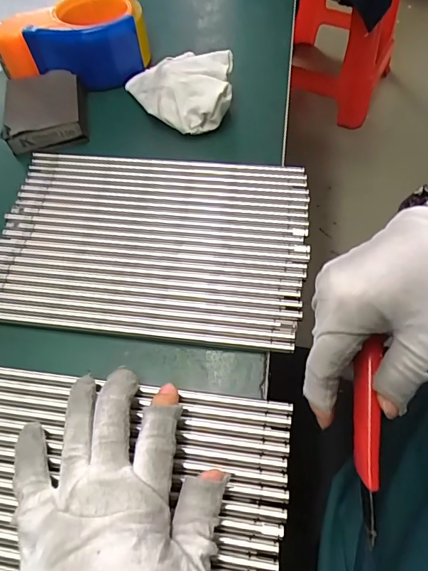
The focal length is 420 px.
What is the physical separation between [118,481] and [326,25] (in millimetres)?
1635

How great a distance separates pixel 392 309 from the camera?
0.218 metres

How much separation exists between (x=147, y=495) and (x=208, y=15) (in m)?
0.500

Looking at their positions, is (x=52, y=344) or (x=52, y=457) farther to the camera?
(x=52, y=344)

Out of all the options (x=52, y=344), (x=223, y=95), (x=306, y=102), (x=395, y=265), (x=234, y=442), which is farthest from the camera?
(x=306, y=102)

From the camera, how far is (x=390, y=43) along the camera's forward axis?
1.367 meters

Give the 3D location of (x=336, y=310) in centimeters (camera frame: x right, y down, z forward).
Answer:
(6.7, 1.3, 22.7)

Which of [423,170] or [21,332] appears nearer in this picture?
[21,332]

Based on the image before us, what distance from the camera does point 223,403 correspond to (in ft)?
0.866

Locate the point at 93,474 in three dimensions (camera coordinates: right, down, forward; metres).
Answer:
(-0.062, 0.098, 0.220)

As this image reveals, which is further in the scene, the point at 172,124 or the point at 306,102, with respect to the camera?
the point at 306,102

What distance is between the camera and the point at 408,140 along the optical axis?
144.2cm

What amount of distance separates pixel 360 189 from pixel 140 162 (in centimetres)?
113.1

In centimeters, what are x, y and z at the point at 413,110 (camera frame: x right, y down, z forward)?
(71.1, -62.2, 145.1)

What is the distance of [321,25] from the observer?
1.409 meters

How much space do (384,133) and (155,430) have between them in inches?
58.10

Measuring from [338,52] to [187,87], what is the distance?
146.1 centimetres

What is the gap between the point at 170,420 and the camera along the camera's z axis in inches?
9.44

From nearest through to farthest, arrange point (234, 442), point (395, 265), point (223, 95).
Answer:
1. point (395, 265)
2. point (234, 442)
3. point (223, 95)

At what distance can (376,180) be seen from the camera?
138.1 centimetres

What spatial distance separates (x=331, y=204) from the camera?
1.260 metres

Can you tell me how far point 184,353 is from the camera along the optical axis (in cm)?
29.0

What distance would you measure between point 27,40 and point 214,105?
187mm
